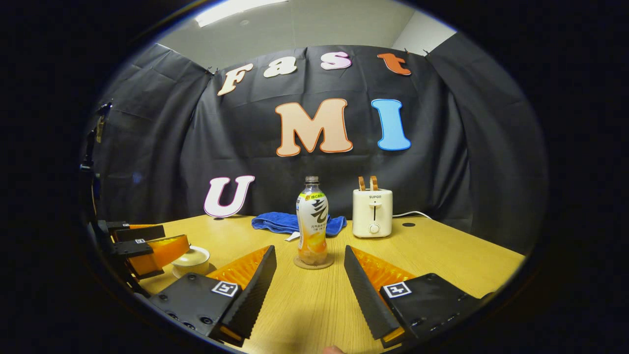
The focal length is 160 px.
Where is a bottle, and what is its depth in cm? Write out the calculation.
Position in the image: (311, 200)
Endpoints: (298, 220), (327, 220)
Size in the image = 327 - 298 = 29 px
True size ≈ 6.0 cm
Distance from the camera = focal length · true size / size in the image = 160 · 6.0 / 29 = 33.1 cm
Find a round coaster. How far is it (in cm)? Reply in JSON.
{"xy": [298, 261], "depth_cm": 33.2}
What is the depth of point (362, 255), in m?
0.121
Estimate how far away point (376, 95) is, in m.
0.676
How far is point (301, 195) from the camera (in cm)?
32.2
